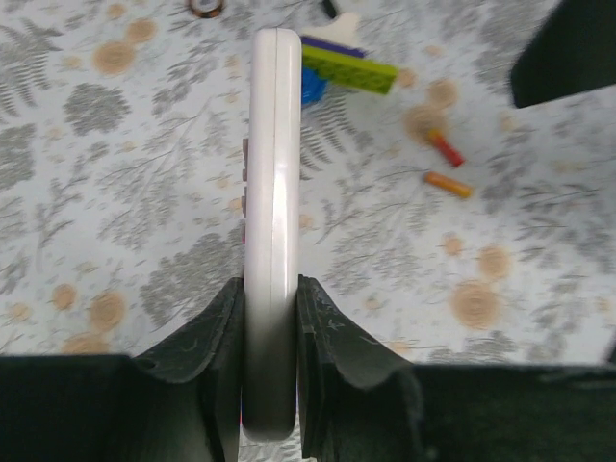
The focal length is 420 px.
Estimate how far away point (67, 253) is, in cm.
35.4
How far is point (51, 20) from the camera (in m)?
0.421
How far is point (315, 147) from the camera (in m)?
0.386
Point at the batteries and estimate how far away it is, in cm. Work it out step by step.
Pixel: (448, 183)
Opposite edges: (425, 175), (471, 194)
Size in the image = sqrt((471 - 425)^2 + (194 - 175)^2) = 50 px
Real size ≈ 4.4 cm
Depth = focal length * real size / size in the image = 420 * 4.4 / 50 = 37.0 cm
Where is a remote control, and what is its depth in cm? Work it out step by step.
Pixel: (274, 193)
Opposite edges: (246, 234), (299, 234)
Size in the image = 299 - 246 = 53 px
Real size ≈ 1.6 cm
Depth = focal length * real size / size in the image = 420 * 1.6 / 53 = 12.7 cm
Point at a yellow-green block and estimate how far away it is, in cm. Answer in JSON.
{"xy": [347, 68], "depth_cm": 38.3}
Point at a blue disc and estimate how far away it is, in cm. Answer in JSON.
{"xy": [313, 87], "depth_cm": 38.6}
